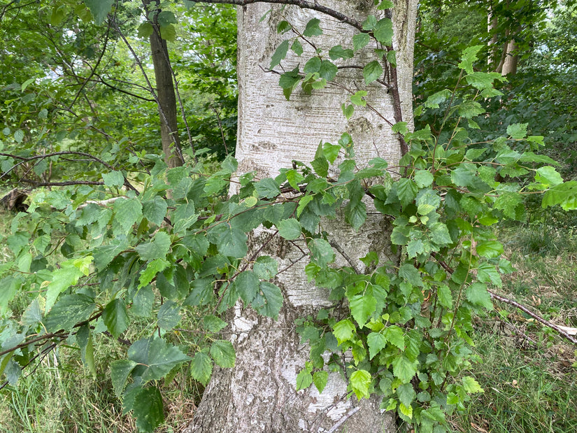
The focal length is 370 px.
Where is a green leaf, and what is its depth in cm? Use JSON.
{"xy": [155, 357], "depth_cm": 42.8}
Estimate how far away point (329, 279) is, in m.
0.624
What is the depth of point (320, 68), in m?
0.595
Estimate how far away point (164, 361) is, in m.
0.421
